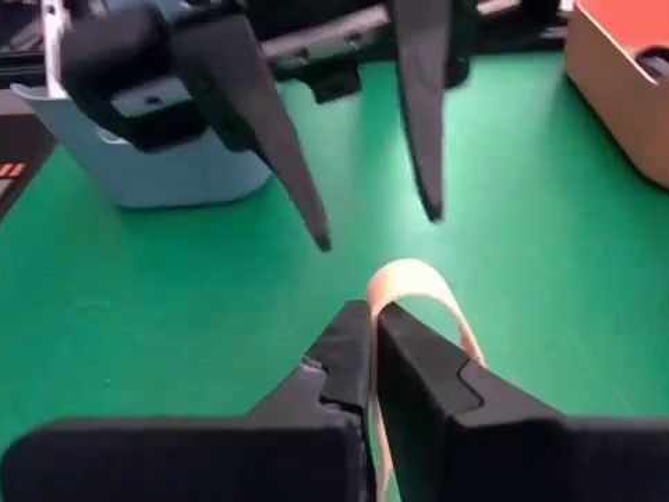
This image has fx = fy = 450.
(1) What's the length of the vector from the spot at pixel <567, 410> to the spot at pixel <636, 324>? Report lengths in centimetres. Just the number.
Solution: 8.1
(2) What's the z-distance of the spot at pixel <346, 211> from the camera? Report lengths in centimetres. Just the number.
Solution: 37.7
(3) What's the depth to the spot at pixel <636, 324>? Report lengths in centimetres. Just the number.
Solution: 29.0
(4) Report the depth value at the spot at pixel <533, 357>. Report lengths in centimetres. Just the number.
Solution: 28.0
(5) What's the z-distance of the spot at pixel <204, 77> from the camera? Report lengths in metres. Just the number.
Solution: 0.150
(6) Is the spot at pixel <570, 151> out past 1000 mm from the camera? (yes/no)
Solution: No
